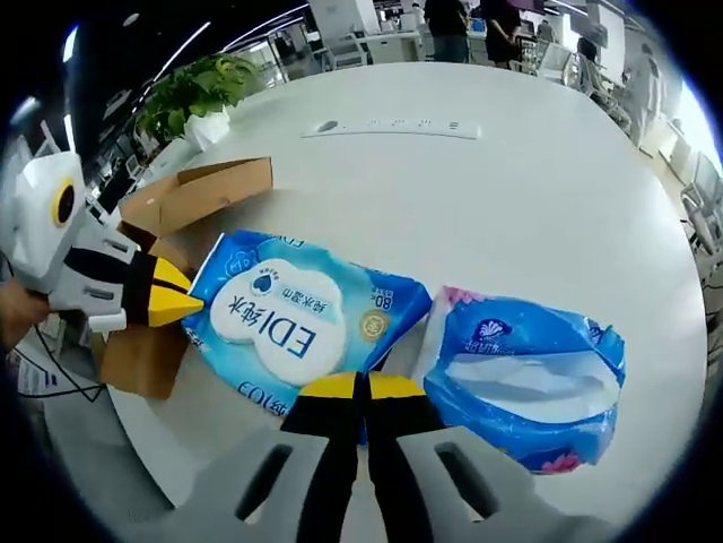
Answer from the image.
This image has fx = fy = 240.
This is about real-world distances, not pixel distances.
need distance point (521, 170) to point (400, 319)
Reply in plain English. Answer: A straight line from point (521, 170) to point (400, 319) would be 9.2 inches long.
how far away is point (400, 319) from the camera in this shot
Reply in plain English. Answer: The distance between the lens and point (400, 319) is 4.9 inches.
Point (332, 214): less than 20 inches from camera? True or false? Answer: True.
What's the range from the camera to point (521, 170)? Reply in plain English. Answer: Point (521, 170) sits 8.4 inches from the camera.
